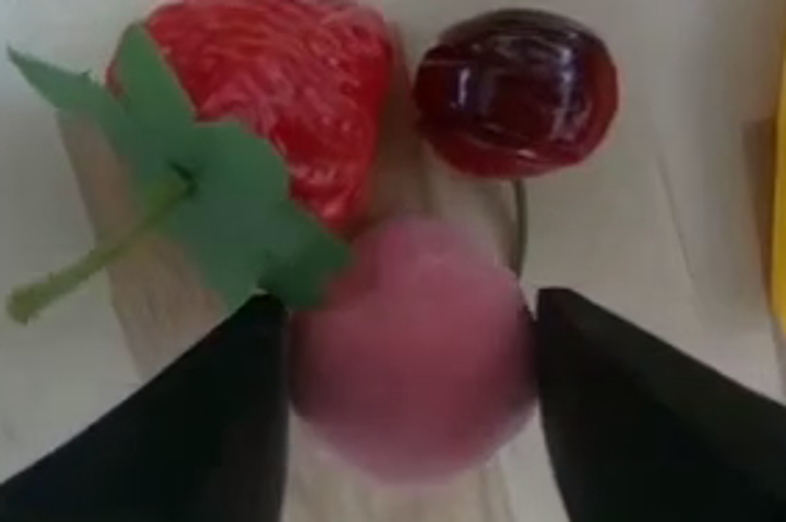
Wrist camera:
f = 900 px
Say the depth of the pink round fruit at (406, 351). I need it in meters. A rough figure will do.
0.10 m.
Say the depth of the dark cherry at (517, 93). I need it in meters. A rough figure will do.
0.10 m.
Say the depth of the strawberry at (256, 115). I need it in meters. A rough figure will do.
0.09 m.
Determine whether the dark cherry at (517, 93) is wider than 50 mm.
No.
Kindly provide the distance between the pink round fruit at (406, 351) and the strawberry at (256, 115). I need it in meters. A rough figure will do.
0.03 m.
